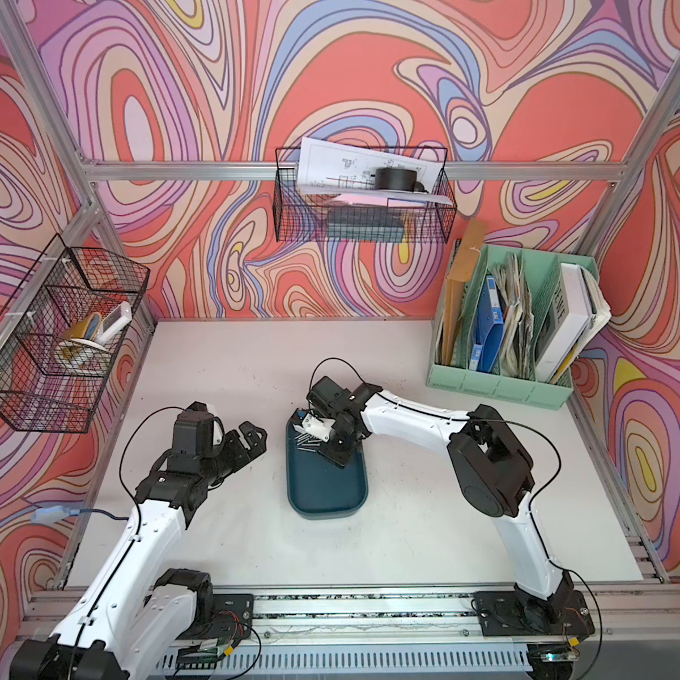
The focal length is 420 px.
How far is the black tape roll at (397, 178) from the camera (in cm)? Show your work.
Real span ≈ 9.6 cm
Edges: (373, 176), (421, 181)
Span in the image = √((421 − 373)² + (181 − 176)²) = 48 px
Depth = focal length × real span ÷ span in the image = 420 × 9.6 ÷ 48 = 84.0 cm
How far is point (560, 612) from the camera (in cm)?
64.5
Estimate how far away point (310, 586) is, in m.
0.802
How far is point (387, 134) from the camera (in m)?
0.887
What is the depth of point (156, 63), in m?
0.777
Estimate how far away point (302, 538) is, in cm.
84.3
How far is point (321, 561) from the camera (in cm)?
82.7
